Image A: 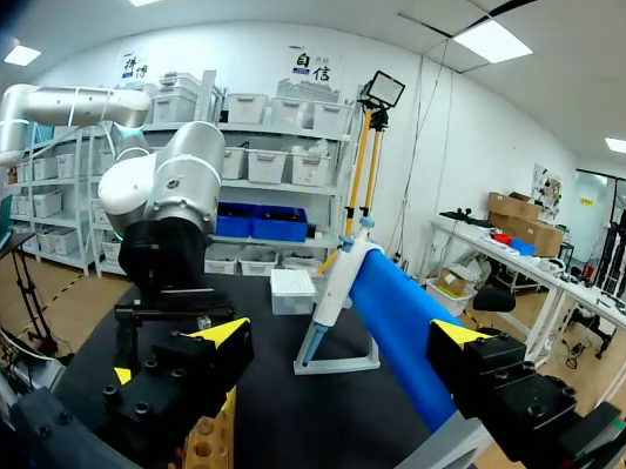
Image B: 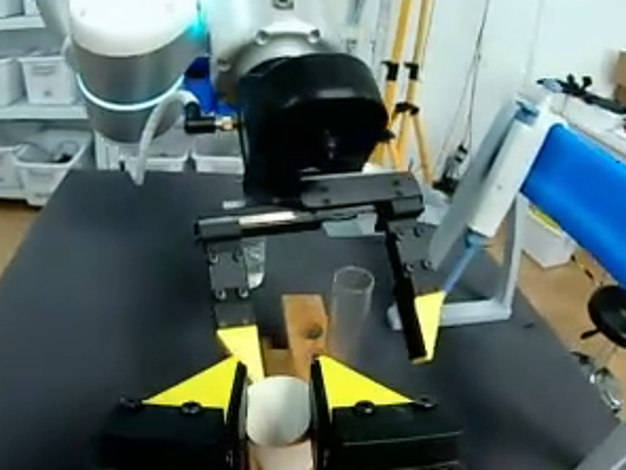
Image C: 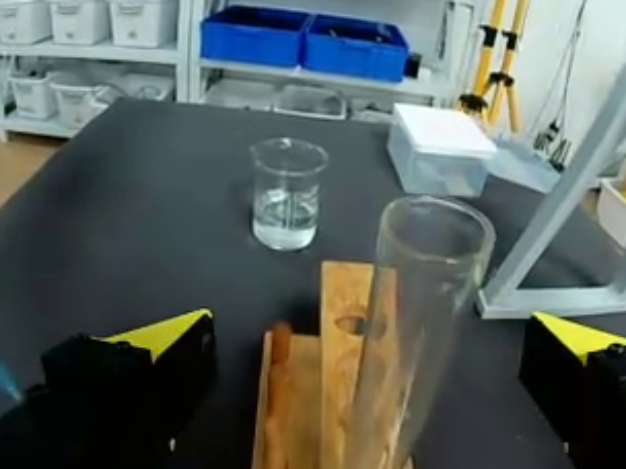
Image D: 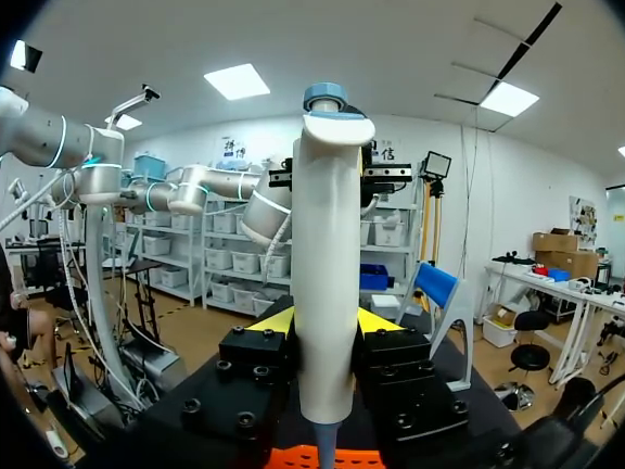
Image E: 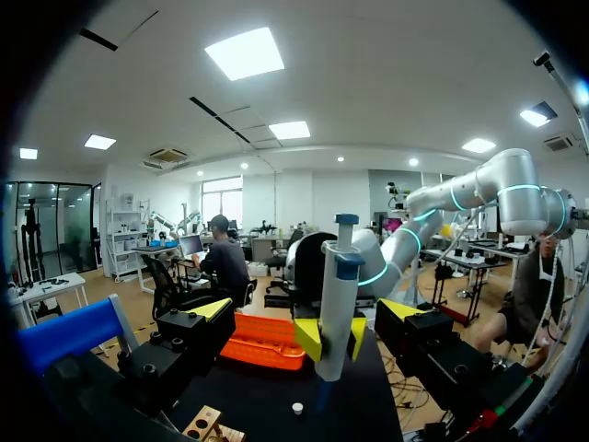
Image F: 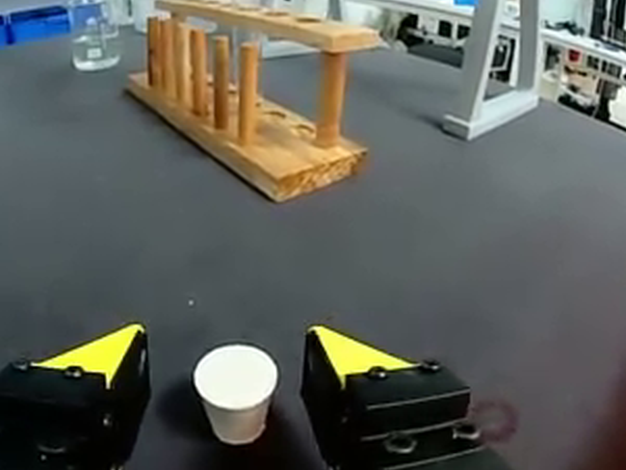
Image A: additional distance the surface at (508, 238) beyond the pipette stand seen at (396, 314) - 132.8 cm
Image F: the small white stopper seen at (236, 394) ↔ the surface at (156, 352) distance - 5.1 cm
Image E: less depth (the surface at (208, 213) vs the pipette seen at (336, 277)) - the pipette seen at (336, 277)
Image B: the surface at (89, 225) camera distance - 59.0 cm
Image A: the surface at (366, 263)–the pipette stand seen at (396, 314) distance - 9.3 cm
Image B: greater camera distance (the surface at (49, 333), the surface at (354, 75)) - the surface at (49, 333)
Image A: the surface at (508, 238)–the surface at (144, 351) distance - 222.4 cm
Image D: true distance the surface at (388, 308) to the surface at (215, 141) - 330.4 cm
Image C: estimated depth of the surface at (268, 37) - 155.6 cm
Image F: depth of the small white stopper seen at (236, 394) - 10.2 cm
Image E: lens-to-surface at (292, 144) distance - 359.4 cm
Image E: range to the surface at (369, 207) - 520.1 cm
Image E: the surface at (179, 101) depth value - 162.2 cm
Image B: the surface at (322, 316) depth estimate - 37.4 cm
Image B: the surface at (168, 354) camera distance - 41.8 cm
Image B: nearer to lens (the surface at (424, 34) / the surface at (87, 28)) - the surface at (87, 28)
